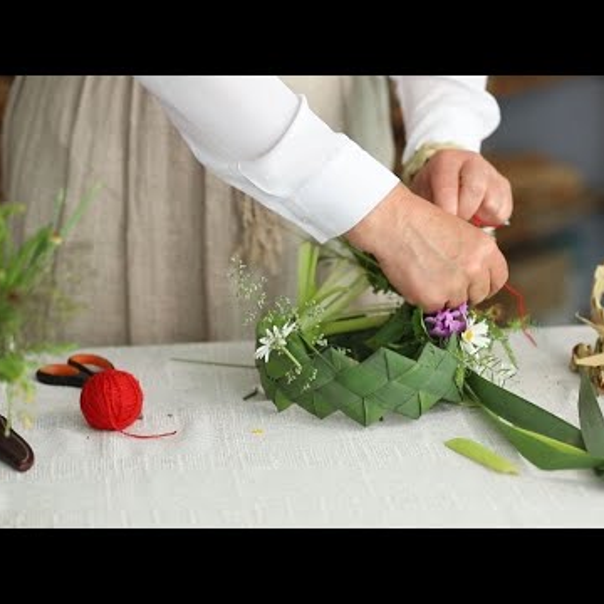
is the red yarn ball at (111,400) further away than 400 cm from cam No.
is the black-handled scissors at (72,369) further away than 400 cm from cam No.
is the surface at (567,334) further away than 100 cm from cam Yes.
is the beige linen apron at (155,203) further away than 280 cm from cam No.
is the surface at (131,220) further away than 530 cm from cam No.
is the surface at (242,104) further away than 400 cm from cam No.
